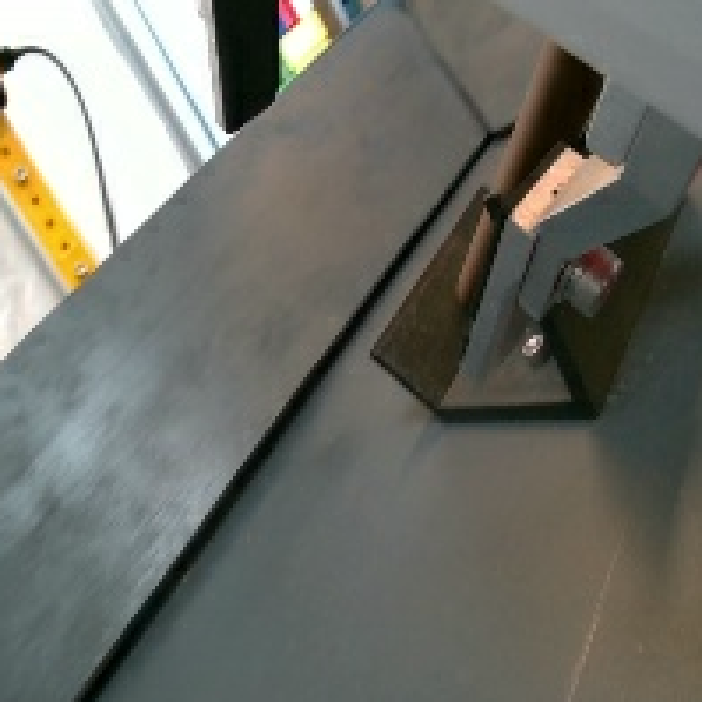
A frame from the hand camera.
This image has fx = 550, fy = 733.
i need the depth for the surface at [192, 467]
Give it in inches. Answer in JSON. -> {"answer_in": 14.4}
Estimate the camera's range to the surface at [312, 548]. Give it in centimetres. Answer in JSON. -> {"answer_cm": 27.2}
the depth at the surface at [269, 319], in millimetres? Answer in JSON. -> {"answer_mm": 425}
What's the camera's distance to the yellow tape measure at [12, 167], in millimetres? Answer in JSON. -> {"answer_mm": 467}
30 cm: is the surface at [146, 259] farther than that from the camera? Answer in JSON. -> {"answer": true}
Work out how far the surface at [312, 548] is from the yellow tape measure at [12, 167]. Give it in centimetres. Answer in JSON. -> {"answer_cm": 39.5}
